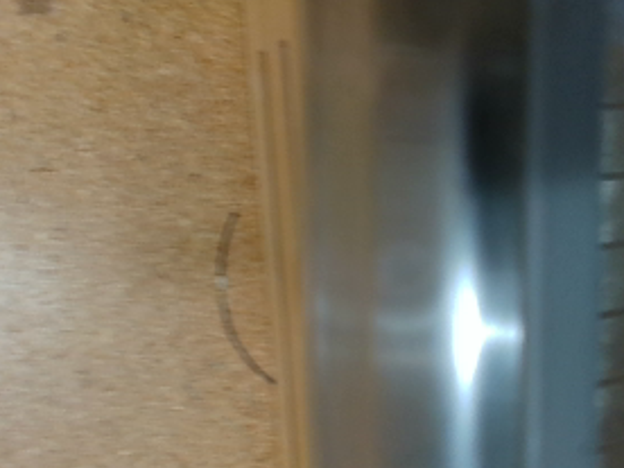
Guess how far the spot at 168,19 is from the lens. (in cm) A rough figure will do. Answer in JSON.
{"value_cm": 26}

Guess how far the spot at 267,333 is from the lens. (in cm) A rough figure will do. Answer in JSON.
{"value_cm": 29}

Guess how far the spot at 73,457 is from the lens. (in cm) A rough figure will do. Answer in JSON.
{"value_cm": 27}

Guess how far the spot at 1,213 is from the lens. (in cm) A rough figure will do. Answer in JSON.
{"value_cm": 25}

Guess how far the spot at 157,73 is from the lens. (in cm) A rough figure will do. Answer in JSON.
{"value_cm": 26}

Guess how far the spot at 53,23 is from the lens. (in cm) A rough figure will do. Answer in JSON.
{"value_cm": 25}

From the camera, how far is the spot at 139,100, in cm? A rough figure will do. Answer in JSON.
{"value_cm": 26}

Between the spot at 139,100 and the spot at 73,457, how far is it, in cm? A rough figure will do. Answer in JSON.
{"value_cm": 14}

